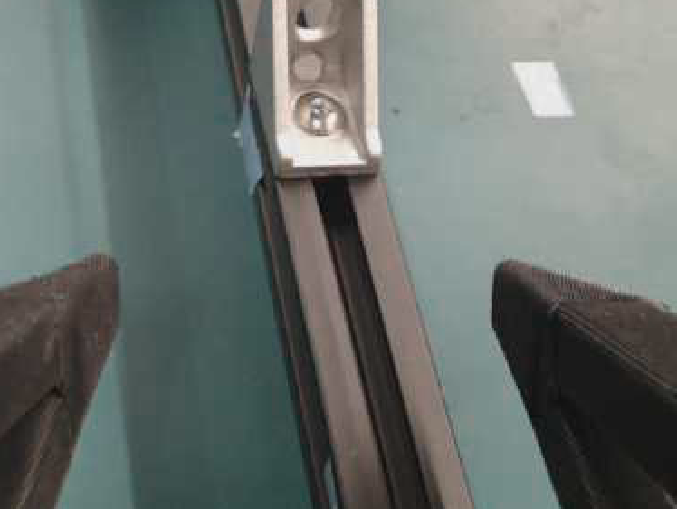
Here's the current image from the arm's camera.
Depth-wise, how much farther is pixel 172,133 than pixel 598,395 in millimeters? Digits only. 117
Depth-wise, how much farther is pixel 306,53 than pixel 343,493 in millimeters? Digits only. 41
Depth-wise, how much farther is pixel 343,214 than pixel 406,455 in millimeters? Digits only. 27
